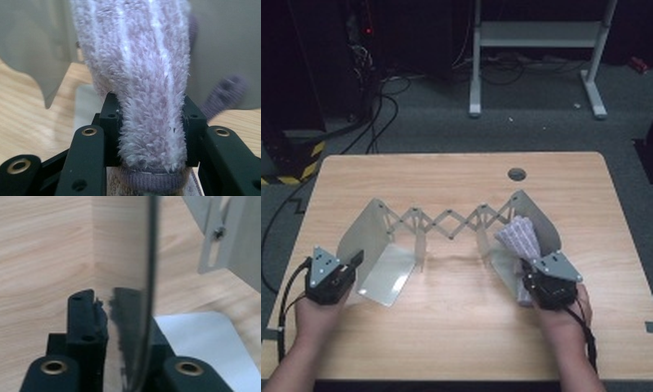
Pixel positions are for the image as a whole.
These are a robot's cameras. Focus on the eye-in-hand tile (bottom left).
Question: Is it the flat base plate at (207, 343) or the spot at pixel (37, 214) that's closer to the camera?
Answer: The flat base plate at (207, 343), by the look of it.

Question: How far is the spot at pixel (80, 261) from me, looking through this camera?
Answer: That's 27.1 cm.

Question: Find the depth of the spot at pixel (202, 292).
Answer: That's 24.6 cm.

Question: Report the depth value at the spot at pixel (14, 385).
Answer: About 17.3 cm.

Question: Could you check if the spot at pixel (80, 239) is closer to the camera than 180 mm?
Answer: no

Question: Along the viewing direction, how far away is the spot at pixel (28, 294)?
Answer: Looks like 23.6 cm.

